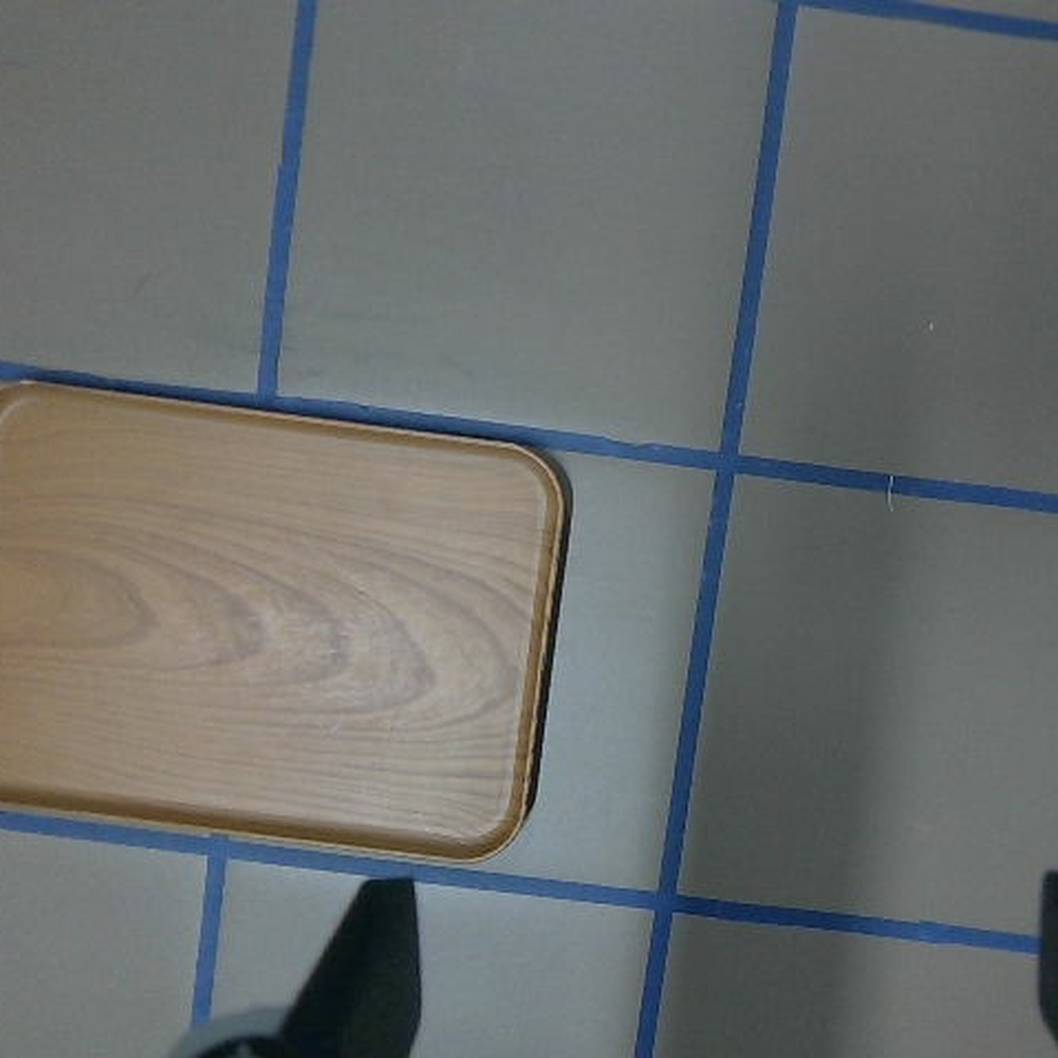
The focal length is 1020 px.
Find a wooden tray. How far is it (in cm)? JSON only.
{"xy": [252, 622], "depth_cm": 53.7}
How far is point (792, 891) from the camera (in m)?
0.553
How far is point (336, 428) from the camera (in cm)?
53.1
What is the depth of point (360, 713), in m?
0.541
